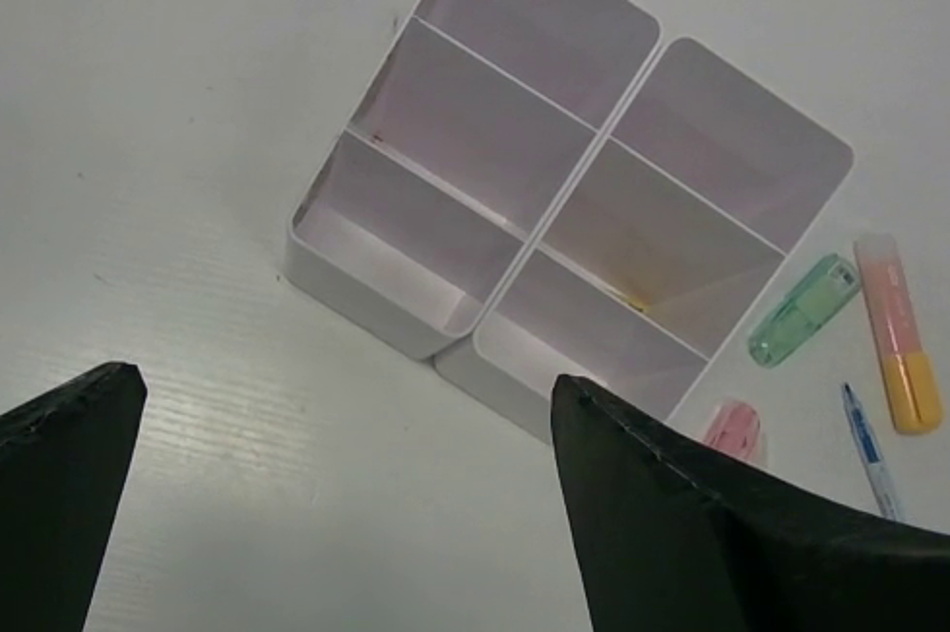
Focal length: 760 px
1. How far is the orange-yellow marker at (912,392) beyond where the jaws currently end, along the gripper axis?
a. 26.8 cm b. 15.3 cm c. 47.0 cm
b.
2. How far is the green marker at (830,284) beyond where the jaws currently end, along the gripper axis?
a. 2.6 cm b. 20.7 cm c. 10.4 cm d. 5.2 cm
b.
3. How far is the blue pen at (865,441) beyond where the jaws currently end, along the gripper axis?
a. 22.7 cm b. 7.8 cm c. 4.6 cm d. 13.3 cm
d.
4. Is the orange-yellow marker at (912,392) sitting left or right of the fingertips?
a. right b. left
a.
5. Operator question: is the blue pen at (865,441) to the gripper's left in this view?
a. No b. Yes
a.
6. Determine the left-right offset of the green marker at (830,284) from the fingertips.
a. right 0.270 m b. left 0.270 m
a.
